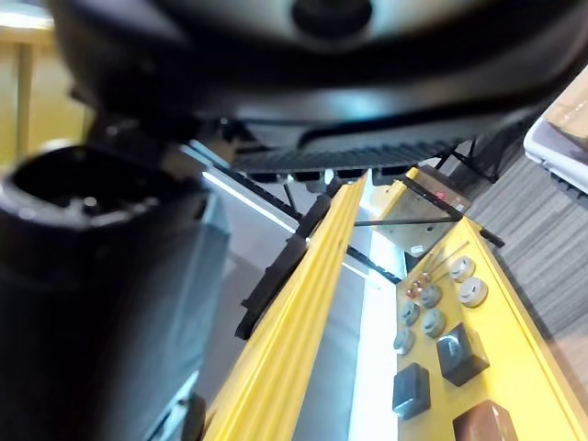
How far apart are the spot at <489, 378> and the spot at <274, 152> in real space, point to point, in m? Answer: 0.777 metres
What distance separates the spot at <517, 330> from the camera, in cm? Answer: 62.7 centimetres
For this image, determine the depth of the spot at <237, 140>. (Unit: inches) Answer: 2.4 inches
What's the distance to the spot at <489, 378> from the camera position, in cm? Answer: 61.8 centimetres
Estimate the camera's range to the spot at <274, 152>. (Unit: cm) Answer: 6.5 centimetres
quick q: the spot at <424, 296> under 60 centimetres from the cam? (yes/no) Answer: No
